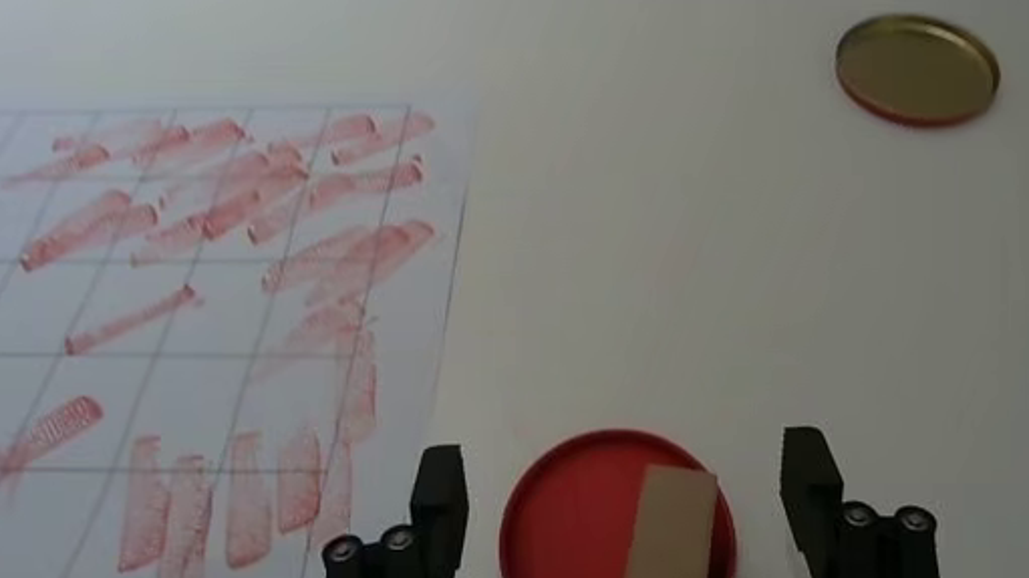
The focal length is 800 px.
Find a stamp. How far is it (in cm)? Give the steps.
Location: (669, 544)
Edge pixels: (634, 543), (710, 552)
Span in the image = √((710 - 634)² + (552 - 543)²) = 77 px
True span ≈ 1.8 cm
Depth = focal length × true span / span in the image = 800 × 1.8 / 77 = 18.7 cm
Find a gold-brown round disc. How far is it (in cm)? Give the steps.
Location: (917, 71)
Edge pixels: (837, 55), (997, 87)
Span in the image = √((997 - 837)² + (87 - 55)²) = 163 px
True span ≈ 6.6 cm
Depth = focal length × true span / span in the image = 800 × 6.6 / 163 = 32.4 cm
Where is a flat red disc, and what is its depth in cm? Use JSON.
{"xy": [566, 530], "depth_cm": 22.3}
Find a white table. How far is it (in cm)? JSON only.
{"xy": [625, 17], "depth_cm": 36.0}
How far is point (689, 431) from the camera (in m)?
0.244
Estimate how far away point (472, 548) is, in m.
0.224
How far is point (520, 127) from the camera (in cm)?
32.1
